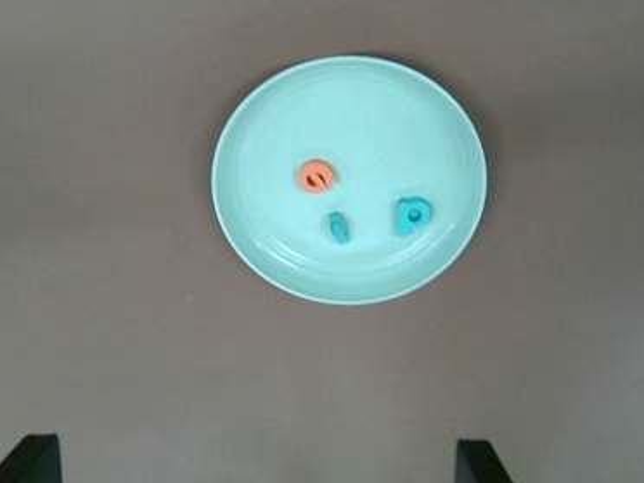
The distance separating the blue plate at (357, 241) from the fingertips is 37.0 cm.
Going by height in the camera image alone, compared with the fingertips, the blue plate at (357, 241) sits higher.
